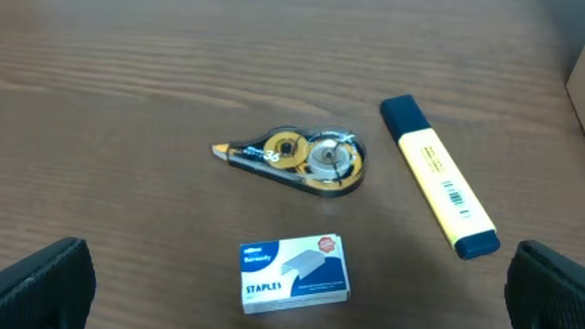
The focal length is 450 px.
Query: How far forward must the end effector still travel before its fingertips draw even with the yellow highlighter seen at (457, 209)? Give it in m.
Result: 0.126 m
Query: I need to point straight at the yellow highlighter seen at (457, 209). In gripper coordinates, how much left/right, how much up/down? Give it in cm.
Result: right 8.8 cm; down 8.7 cm
